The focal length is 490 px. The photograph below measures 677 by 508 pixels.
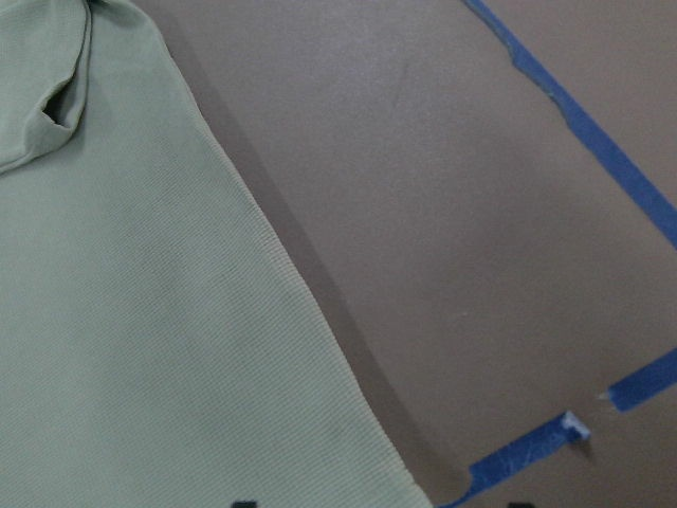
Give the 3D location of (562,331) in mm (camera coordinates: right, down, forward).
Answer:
(87, 31, 192)

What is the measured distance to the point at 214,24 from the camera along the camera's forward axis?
0.292m

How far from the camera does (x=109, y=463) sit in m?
0.233

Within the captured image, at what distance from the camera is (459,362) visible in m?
0.201

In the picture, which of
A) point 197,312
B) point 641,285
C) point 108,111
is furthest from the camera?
point 108,111

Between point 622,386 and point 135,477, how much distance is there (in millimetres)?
212

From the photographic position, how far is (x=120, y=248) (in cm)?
26.6

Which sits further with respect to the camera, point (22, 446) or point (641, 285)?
point (22, 446)

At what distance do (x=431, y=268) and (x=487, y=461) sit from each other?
80mm

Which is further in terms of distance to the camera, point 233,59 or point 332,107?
point 233,59

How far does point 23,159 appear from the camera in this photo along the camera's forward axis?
302mm

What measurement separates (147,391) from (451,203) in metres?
0.170

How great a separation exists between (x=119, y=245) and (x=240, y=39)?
13.6cm

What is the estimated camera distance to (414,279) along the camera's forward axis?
0.707 feet

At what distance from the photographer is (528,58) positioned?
22.7 centimetres

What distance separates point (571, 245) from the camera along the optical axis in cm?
20.0

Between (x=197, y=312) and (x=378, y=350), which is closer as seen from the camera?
(x=378, y=350)

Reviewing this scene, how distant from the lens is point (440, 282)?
212mm

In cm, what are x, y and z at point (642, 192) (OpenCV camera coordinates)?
(12.2, -2.4, 19.7)

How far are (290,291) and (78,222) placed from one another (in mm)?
142

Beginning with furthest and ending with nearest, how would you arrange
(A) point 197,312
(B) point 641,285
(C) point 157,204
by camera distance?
(C) point 157,204 > (A) point 197,312 > (B) point 641,285

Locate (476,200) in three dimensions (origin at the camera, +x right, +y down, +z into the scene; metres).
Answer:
(0.061, -0.023, 0.217)

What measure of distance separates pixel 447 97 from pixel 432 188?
0.154 feet
